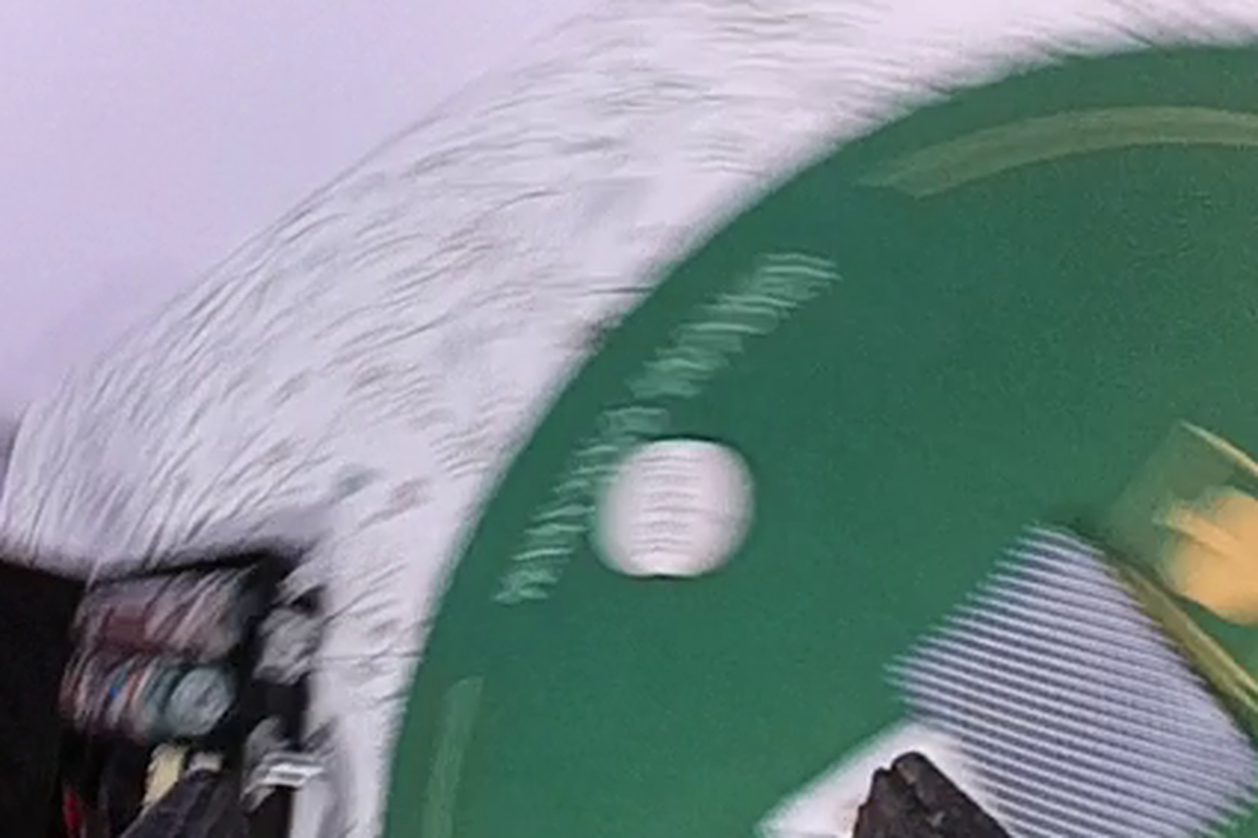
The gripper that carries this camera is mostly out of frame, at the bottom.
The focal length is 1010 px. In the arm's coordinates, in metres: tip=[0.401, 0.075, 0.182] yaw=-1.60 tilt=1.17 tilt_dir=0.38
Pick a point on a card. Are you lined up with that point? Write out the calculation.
Card: at (815, 818)
Going straight down, the gripper lands at: (1064, 796)
Error right in the image: about -0.072 m
Error up in the image: about 0.006 m (measured in the arm's xy plane; from this camera angle, the point appears below the landing spot)
Image right, in the arm's axes = (cos(yaw), sin(yaw)) = (cos(-1.60), sin(-1.60)) = (-0.029, -1.000)
Image up, in the arm's axes = (-sin(yaw), cos(yaw)) = (1.000, -0.029)
Move = error right * image right + error up * image up = -0.072 * (-0.029, -1.000) + 0.006 * (1.000, -0.029) = (0.008, 0.072) m
New position = tip + move = (0.401, 0.075) + (0.008, 0.072) = (0.409, 0.147) m
Distance to move = sqrt(0.008^2 + 0.072^2) = 0.072 m
Lined up (within 0.02 m)? 0.072 >= 0.02, so no
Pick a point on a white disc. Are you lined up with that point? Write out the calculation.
White disc: at (676, 501)
Going straight down, the gripper lands at: (1064, 796)
Error right in the image: about -0.113 m
Error up in the image: about 0.117 m
Image right, in the arm's axes = (cos(yaw), sin(yaw)) = (cos(-1.60), sin(-1.60)) = (-0.029, -1.000)
Image up, in the arm's axes = (-sin(yaw), cos(yaw)) = (1.000, -0.029)
Move = error right * image right + error up * image up = -0.113 * (-0.029, -1.000) + 0.117 * (1.000, -0.029) = (0.120, 0.110) m
New position = tip + move = (0.401, 0.075) + (0.120, 0.110) = (0.521, 0.185) m
Distance to move = sqrt(0.120^2 + 0.110^2) = 0.163 m
Lined up (within 0.02 m)? 0.163 >= 0.02, so no
